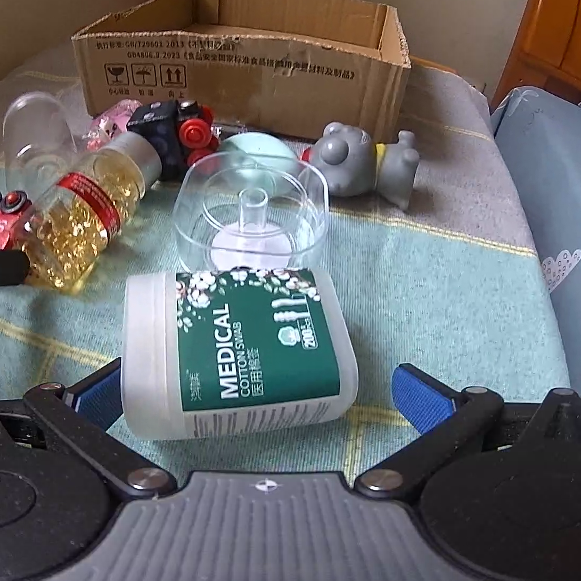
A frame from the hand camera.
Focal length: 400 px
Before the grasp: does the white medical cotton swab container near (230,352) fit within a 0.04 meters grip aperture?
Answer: no
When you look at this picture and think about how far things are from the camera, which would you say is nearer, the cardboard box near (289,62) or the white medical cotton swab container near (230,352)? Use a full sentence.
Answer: Of the cardboard box near (289,62) and the white medical cotton swab container near (230,352), the camera is closer to the white medical cotton swab container.
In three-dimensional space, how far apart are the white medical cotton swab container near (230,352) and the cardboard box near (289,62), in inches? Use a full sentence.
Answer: The white medical cotton swab container near (230,352) and the cardboard box near (289,62) are 7.8 inches apart.
